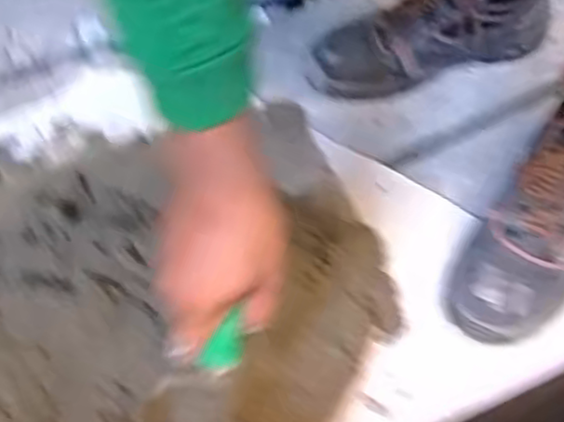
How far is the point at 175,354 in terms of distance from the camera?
0.46m

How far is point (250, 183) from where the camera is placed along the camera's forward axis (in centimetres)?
42.6

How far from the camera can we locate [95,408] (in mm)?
565

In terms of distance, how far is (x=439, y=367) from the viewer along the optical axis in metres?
0.67

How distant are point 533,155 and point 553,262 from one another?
3.87 inches

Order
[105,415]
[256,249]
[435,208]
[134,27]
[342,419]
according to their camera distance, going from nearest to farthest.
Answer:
[134,27] < [256,249] < [105,415] < [342,419] < [435,208]

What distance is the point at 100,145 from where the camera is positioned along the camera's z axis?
78.4 centimetres

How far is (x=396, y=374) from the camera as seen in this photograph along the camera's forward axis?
66.7 centimetres

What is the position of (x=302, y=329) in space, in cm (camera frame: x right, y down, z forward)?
(1.7, 10.2, 63.4)

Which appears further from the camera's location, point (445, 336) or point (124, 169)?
point (124, 169)

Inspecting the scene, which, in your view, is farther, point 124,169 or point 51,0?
point 51,0

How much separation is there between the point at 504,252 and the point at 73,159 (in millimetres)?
442

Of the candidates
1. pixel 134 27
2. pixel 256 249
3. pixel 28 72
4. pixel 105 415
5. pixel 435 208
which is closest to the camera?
pixel 134 27

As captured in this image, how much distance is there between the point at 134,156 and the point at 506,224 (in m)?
0.38

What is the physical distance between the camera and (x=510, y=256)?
2.246ft

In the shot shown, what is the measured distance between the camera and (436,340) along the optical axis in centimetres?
68.6

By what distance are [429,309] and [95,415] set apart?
1.038ft

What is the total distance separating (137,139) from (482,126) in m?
0.37

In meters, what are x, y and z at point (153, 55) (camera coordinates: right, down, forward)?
(-0.069, -0.083, 0.398)

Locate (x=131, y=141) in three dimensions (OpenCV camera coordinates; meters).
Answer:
(-0.158, -0.073, 0.782)

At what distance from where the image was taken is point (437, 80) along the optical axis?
0.84 metres

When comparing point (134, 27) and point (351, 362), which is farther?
point (351, 362)

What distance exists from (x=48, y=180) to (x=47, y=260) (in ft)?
0.50
